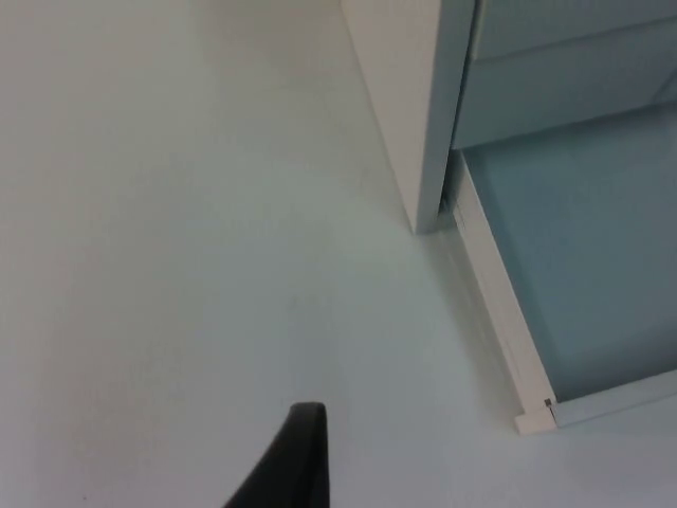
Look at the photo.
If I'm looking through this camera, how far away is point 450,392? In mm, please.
Roughly 410 mm.
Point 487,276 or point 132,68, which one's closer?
Point 487,276.
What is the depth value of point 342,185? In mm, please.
Roughly 479 mm.
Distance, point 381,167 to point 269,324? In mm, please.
Roughly 146 mm.
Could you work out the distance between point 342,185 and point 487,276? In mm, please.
Roughly 130 mm.
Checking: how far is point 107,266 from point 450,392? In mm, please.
Roughly 251 mm.
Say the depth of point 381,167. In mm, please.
Roughly 484 mm.
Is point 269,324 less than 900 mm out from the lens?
Yep.
